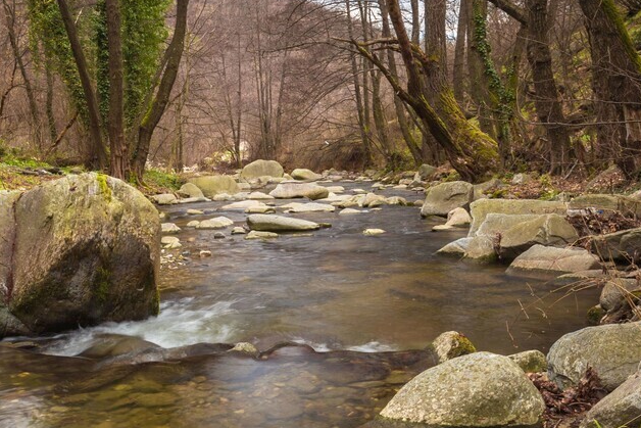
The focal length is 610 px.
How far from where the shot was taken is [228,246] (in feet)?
35.9

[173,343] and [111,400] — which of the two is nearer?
[111,400]

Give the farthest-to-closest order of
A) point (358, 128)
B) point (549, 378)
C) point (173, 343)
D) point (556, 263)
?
1. point (358, 128)
2. point (556, 263)
3. point (173, 343)
4. point (549, 378)

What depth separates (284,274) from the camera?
851 centimetres

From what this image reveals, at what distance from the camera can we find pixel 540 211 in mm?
9500

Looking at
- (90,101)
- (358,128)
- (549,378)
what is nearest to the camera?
(549,378)

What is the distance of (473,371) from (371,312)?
2758mm

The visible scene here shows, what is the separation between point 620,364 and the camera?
3.76 metres

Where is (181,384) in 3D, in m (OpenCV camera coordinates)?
(-1.05, 1.29, 4.51)

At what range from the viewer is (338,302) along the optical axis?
270 inches

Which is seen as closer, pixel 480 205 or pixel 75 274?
pixel 75 274

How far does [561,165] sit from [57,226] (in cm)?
969

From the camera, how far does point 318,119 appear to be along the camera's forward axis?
33560 millimetres

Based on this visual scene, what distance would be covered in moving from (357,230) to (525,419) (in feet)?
29.1

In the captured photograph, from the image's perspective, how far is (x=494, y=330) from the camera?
565cm

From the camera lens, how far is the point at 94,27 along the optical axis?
18.2m

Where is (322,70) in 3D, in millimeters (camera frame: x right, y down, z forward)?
(17, -4645, 20224)

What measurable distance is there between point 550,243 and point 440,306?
8.38 ft

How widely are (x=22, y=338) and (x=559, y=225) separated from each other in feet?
21.8

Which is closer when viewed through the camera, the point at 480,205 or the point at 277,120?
the point at 480,205

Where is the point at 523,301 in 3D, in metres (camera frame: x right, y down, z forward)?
(2.10, 0.92, 6.51)

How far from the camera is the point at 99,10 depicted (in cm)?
1786

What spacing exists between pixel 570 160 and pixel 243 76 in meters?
29.2
